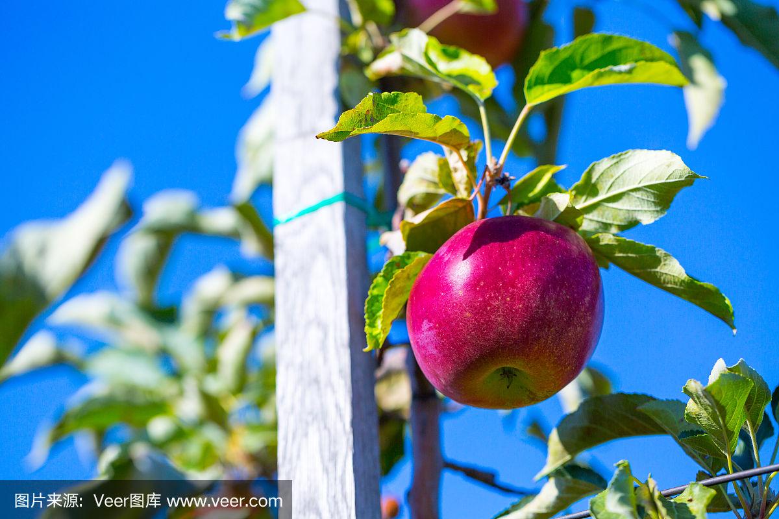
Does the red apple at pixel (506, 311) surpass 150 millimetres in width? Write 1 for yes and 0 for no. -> 0
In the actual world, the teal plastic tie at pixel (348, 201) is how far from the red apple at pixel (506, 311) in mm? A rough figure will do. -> 143 millimetres
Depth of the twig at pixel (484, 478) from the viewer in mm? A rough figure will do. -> 616 millimetres
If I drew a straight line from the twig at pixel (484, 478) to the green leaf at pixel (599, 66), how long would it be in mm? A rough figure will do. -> 211 millimetres
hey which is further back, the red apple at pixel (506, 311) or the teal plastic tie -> the teal plastic tie
